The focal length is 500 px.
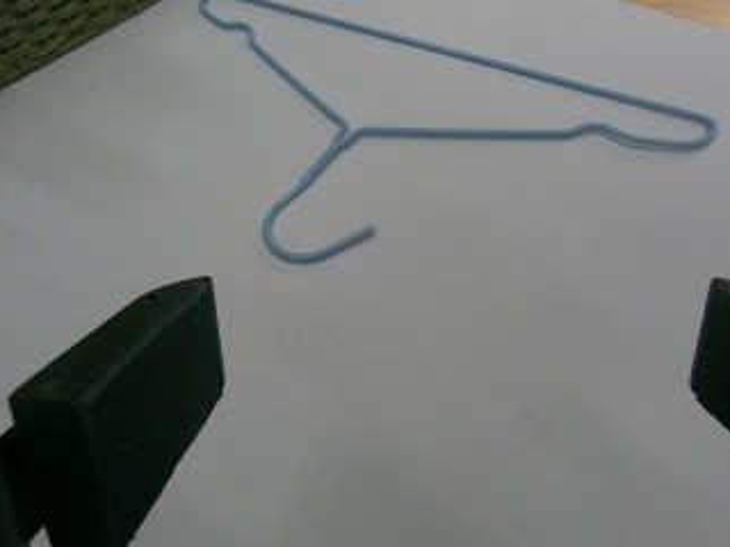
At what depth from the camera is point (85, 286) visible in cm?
27.0

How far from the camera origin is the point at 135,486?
0.225ft

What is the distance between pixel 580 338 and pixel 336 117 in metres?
0.20

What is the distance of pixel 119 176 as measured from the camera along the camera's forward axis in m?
0.31

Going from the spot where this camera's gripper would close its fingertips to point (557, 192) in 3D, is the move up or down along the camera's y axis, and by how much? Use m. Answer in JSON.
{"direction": "up", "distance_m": 0.052}

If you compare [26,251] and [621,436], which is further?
[26,251]

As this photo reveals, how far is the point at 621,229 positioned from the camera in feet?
0.82

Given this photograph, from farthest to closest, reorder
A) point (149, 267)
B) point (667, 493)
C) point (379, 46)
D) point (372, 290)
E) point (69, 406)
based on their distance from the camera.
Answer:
point (379, 46) > point (149, 267) > point (372, 290) > point (667, 493) > point (69, 406)

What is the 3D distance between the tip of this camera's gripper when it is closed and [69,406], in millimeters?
74

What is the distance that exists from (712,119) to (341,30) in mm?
265

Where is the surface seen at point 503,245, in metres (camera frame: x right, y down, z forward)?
(0.072, -0.015, 0.254)

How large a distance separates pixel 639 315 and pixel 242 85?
292mm

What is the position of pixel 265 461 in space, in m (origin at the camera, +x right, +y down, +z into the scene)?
(-0.040, 0.078, 0.208)

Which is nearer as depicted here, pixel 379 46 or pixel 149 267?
pixel 149 267

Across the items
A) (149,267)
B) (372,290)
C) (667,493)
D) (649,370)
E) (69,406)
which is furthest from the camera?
(149,267)

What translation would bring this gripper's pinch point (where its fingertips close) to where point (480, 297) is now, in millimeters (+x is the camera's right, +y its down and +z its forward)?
(38, 5, 127)

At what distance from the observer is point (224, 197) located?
11.60 inches

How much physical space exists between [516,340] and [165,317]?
0.18m

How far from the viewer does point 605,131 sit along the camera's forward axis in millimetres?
289

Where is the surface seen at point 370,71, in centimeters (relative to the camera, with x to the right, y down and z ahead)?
(0.5, -14.1, 34.7)

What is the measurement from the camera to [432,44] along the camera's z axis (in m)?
0.36

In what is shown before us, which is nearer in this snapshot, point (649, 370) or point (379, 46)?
point (649, 370)

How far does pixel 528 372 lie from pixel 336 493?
95 millimetres

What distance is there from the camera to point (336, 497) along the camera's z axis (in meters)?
0.20

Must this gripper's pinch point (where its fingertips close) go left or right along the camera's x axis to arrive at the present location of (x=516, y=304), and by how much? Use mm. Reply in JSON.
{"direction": "right", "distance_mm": 55}

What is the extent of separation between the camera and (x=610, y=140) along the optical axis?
11.28 inches

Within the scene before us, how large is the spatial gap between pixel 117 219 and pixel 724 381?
297 mm
